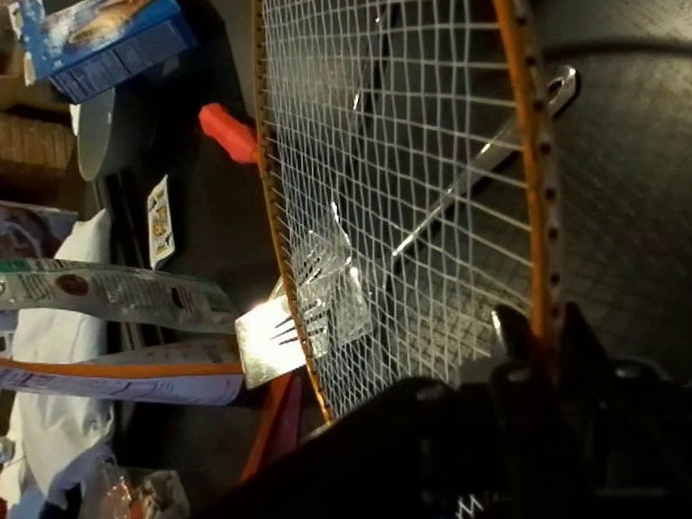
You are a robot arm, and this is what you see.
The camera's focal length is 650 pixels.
3D distance between the blue box located at (105, 23) and the red-handled utensil located at (229, 131) (centimeters) = 24.6
the spot at (613, 393) camera range (centimeters) = 11.7
the silver slotted spatula located at (268, 344) camera range (centimeters) = 46.3
foreground pick, the red-handled utensil located at (229, 131) vs the blue box located at (105, 23) = red-handled utensil
closest between the spot at (222, 52) and the spot at (256, 342) = spot at (256, 342)
the spot at (595, 46) distance from lens (centimeters) = 29.1
range the spot at (2, 169) to the silver slotted spatula located at (268, 344) (centimeters) = 466.8
